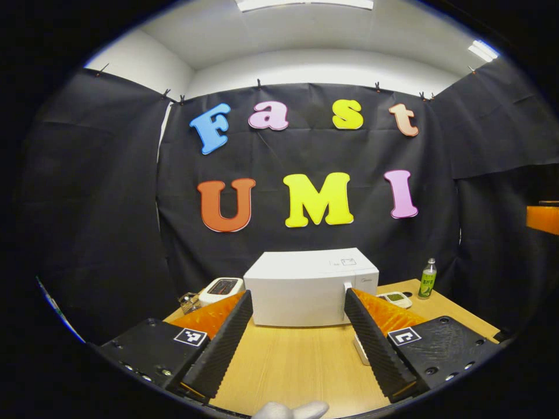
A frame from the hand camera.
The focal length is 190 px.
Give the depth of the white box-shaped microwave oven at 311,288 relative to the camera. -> 468 mm or so.
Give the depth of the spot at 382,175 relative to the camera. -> 854 mm or so.
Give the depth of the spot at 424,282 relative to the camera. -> 488 mm or so.
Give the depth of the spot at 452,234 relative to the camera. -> 715 mm or so.
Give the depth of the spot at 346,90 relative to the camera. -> 886 mm or so.
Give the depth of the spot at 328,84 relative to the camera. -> 891 mm or so.
